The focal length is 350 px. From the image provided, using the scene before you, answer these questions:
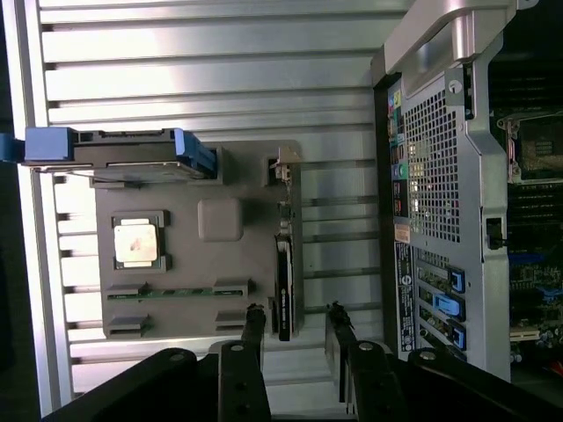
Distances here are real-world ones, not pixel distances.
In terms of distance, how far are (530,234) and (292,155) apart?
0.292 meters

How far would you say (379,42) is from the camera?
1.205 feet

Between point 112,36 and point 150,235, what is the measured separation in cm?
21.6

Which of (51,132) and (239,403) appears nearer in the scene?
(239,403)

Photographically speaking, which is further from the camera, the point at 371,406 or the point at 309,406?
the point at 309,406

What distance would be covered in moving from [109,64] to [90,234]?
0.602 feet

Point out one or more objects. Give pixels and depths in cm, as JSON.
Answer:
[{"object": "grey tray", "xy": [176, 259], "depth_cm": 37.0}, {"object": "gpu", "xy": [283, 280], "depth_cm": 29.8}]

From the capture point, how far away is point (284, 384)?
38.7cm

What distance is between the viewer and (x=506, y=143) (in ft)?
1.184

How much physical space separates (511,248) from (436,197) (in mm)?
164

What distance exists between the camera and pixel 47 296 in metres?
0.378

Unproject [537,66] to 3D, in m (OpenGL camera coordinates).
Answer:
(0.268, 0.155, -0.357)

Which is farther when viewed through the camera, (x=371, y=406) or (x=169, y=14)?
(x=169, y=14)

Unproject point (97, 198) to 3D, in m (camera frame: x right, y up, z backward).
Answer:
(-0.194, 0.018, -0.363)

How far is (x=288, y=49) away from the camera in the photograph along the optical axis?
368 mm

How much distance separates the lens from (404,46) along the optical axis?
0.274m

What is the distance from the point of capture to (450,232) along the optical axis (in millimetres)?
251

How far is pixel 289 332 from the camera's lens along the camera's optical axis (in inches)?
11.93
